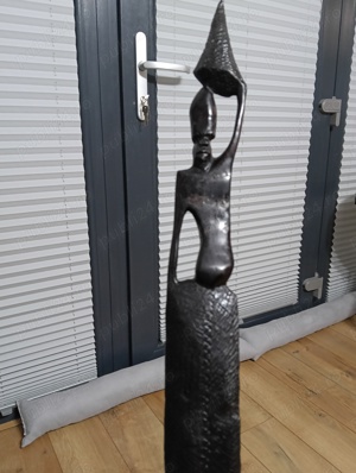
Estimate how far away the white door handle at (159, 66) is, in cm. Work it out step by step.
Endpoints: (142, 31), (142, 122)
True size ≈ 26.2 cm
Size in the image = 122 - 31 = 91 px
Focal length ≈ 370 px
Depth = focal length × true size / size in the image = 370 × 26.2 / 91 = 106.5 cm
